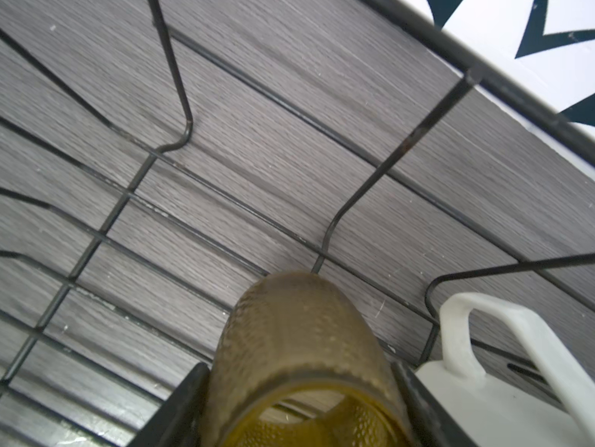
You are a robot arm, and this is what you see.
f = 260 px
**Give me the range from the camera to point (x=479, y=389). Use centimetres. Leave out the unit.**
11.3

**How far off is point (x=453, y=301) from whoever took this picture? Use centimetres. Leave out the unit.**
13.6

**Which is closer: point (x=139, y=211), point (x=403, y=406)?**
point (x=403, y=406)

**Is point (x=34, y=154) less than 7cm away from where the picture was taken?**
No

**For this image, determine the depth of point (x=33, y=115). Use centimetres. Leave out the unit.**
15.6

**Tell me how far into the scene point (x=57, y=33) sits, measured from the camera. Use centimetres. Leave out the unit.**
16.6

